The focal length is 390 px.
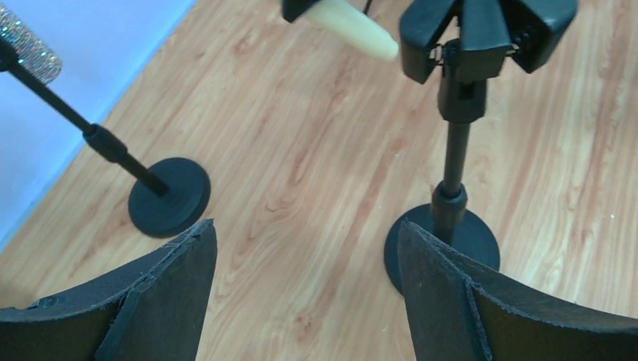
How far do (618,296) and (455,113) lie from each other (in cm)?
29.5

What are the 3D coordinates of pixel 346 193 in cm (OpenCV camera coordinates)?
(3.1, 1.5, 44.9)

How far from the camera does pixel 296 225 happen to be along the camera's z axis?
0.442 m

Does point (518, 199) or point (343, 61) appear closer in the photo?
point (518, 199)

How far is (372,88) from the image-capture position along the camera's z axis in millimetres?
512

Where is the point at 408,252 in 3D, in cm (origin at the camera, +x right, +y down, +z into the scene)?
(3.1, 2.5, 13.5)

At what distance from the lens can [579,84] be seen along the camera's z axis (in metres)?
0.451

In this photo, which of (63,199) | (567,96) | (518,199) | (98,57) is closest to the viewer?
(518,199)

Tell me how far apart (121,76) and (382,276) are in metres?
0.525

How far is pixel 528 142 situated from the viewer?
431 millimetres

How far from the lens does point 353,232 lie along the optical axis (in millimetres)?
424

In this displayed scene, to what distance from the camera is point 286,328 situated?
1.281ft

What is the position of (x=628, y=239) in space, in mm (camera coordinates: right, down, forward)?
(287, 55, 365)

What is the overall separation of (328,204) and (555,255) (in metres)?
0.229

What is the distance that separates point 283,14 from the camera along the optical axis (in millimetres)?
316

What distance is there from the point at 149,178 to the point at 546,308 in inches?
17.54

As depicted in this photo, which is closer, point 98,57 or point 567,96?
point 567,96

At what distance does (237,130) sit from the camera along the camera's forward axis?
1.729 feet

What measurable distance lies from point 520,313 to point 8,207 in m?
0.666

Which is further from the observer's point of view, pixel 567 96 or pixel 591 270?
pixel 567 96

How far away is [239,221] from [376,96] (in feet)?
0.765

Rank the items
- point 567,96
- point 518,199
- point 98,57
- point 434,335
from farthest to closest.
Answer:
1. point 98,57
2. point 567,96
3. point 518,199
4. point 434,335

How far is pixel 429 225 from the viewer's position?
0.395 metres
